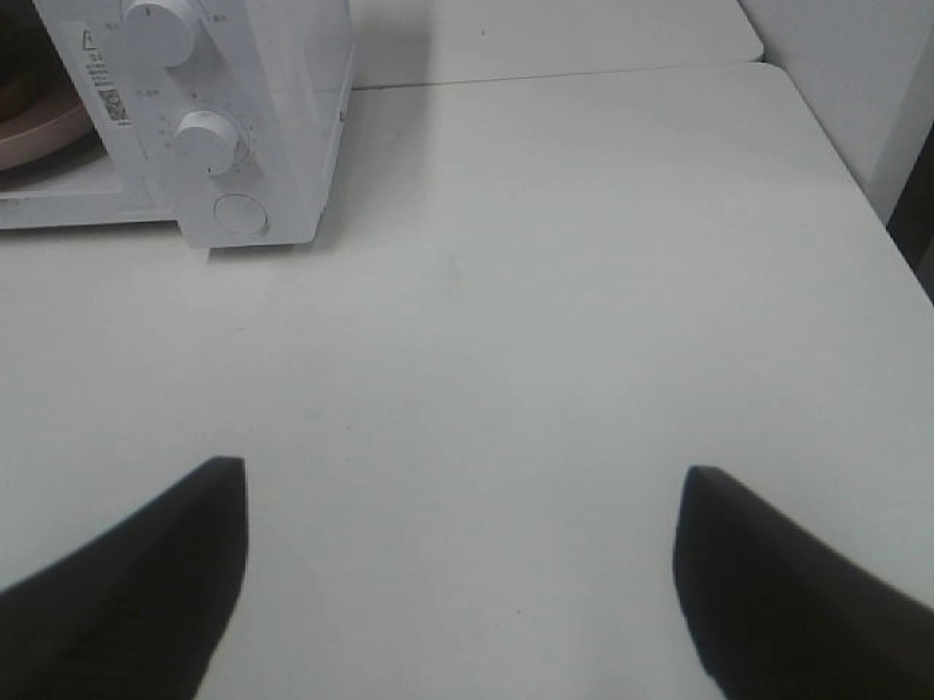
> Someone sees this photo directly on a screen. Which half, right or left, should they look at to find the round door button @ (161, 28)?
left
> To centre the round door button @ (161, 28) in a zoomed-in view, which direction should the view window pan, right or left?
left
